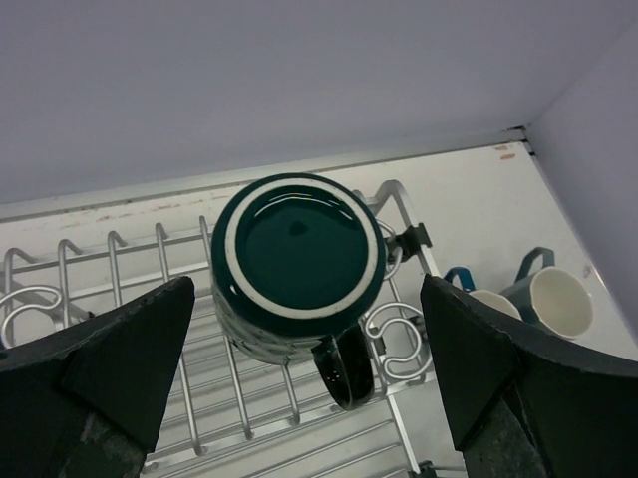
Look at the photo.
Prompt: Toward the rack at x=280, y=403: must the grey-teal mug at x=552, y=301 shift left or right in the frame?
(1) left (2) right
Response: (1)

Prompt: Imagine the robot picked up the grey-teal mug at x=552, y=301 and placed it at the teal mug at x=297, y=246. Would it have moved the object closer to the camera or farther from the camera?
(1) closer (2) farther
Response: (1)

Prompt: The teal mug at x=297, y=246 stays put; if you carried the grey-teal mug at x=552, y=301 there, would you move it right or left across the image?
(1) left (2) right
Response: (1)

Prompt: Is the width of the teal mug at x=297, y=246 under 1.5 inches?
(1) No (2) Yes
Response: (1)

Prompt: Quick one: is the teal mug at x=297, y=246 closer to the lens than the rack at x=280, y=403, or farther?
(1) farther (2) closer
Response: (2)

